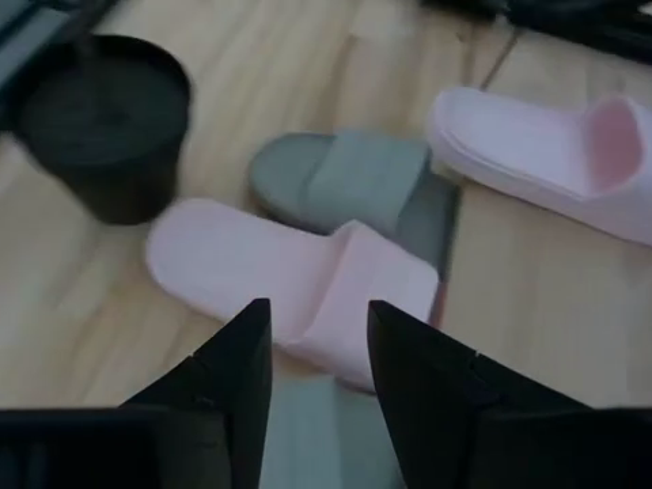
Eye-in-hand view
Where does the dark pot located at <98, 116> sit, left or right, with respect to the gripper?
left
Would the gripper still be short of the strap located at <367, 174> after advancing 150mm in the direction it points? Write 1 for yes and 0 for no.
1
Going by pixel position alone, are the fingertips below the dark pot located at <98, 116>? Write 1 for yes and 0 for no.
1
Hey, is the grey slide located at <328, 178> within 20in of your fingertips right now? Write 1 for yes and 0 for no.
1
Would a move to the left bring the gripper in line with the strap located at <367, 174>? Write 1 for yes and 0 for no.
0
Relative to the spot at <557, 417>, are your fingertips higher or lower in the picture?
higher
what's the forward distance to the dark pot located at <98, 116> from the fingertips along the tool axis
about 21.2cm
